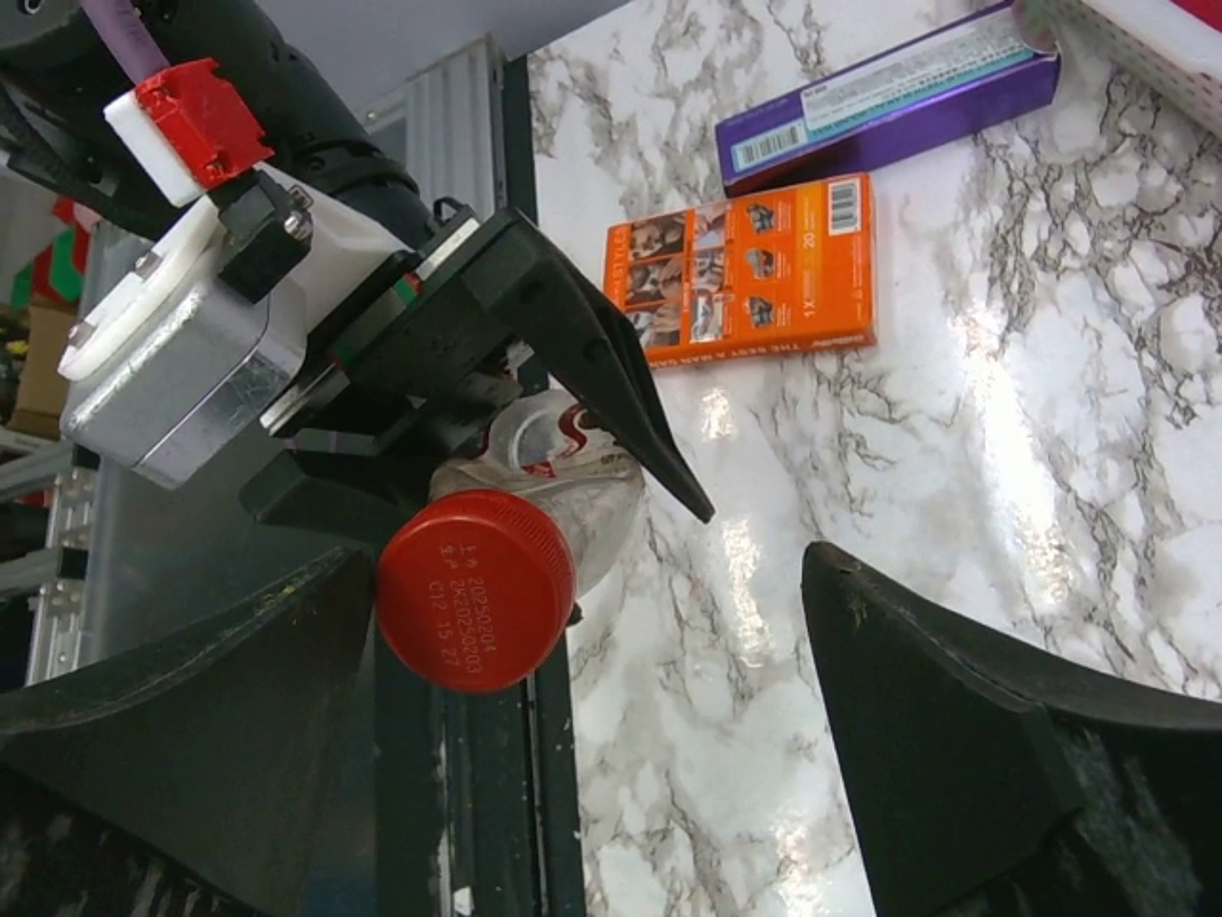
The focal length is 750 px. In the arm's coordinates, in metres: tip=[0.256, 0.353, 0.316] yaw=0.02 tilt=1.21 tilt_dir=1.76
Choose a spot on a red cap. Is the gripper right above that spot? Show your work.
Red cap: at (474, 587)
Where the gripper would land: (838, 644)
Offset right in the picture: about -0.019 m
Offset up in the picture: about -0.006 m (measured in the arm's xy plane; from this camera angle, the point appears above the landing spot)
Picture right, in the arm's axes = (cos(yaw), sin(yaw)) = (cos(0.02), sin(0.02)) = (1.000, 0.020)
Picture up, in the arm's axes = (-sin(yaw), cos(yaw)) = (-0.020, 1.000)
Move = offset right * picture right + offset up * picture up = -0.019 * (1.000, 0.020) + (-0.006) * (-0.020, 1.000) = (-0.019, -0.006) m
New position = tip + move = (0.256, 0.353) + (-0.019, -0.006) = (0.237, 0.347) m
Distance to move = sqrt((-0.019)^2 + (-0.006)^2) = 0.01992 m
Lined up (within 0.02 m)? 0.01992 < 0.02, so yes
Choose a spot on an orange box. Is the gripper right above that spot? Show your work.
Orange box: at (755, 258)
Where the gripper would land: (838, 644)
Offset right in the picture: about -0.022 m
Offset up in the picture: about 0.228 m
Picture right, in the arm's axes = (cos(yaw), sin(yaw)) = (cos(0.02), sin(0.02)) = (1.000, 0.020)
Picture up, in the arm's axes = (-sin(yaw), cos(yaw)) = (-0.020, 1.000)
Move = offset right * picture right + offset up * picture up = -0.022 * (1.000, 0.020) + 0.228 * (-0.020, 1.000) = (-0.027, 0.228) m
New position = tip + move = (0.256, 0.353) + (-0.027, 0.228) = (0.229, 0.581) m
Distance to move = sqrt((-0.027)^2 + 0.228^2) = 0.230 m
Lined up (within 0.02 m)? 0.230 >= 0.02, so no
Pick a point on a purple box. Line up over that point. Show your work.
Purple box: at (888, 86)
Where the gripper would land: (838, 644)
Offset right in the picture: about 0.068 m
Offset up in the picture: about 0.308 m
Picture right, in the arm's axes = (cos(yaw), sin(yaw)) = (cos(0.02), sin(0.02)) = (1.000, 0.020)
Picture up, in the arm's axes = (-sin(yaw), cos(yaw)) = (-0.020, 1.000)
Move = offset right * picture right + offset up * picture up = 0.068 * (1.000, 0.020) + 0.308 * (-0.020, 1.000) = (0.062, 0.309) m
New position = tip + move = (0.256, 0.353) + (0.062, 0.309) = (0.318, 0.662) m
Distance to move = sqrt(0.062^2 + 0.309^2) = 0.315 m
Already lined up (within 0.02 m)? 0.315 >= 0.02, so no
